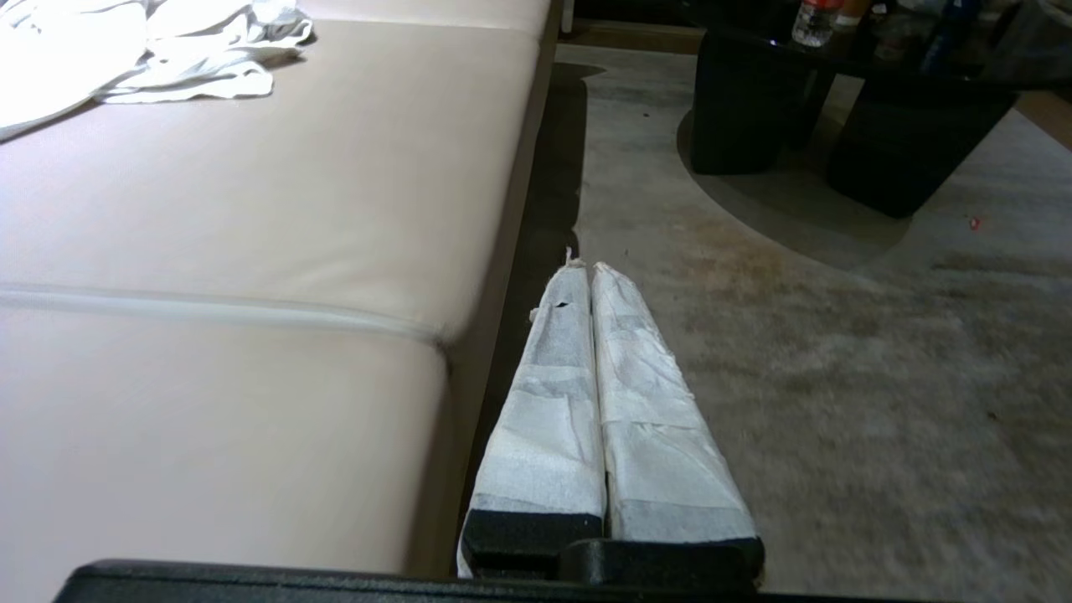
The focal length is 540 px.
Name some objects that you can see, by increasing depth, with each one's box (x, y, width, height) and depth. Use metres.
white cloth: [0, 0, 312, 140], 0.682 m
black coffee table: [677, 0, 395, 218], 0.911 m
gray rug: [489, 46, 583, 555], 0.929 m

